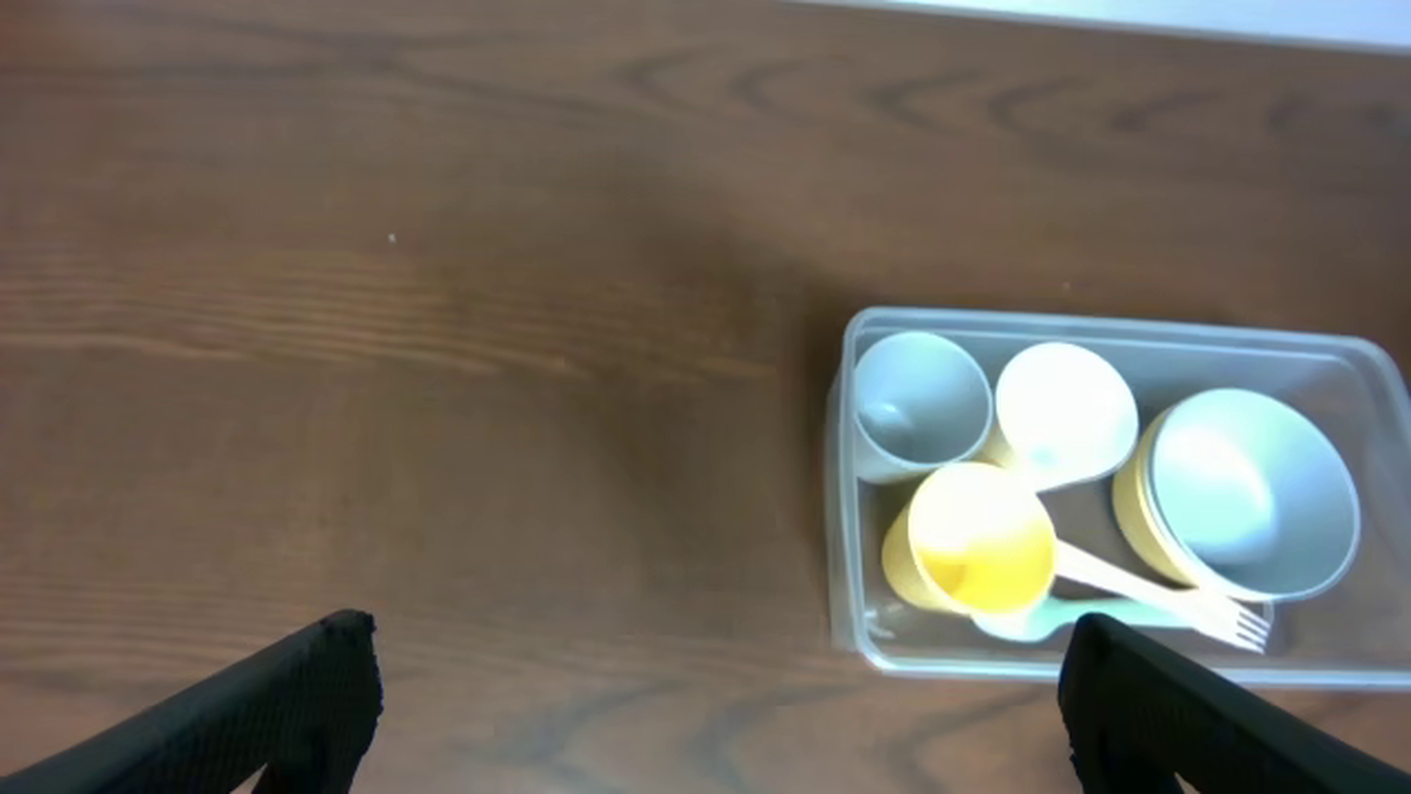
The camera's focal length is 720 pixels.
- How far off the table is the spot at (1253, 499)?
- Approx. 0.025 meters.
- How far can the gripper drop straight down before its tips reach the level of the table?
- Approx. 0.334 meters.
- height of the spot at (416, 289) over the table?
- Approx. 0.000 meters.
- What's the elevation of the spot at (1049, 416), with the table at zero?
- Approx. 0.087 meters.
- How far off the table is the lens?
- Approx. 0.435 meters.
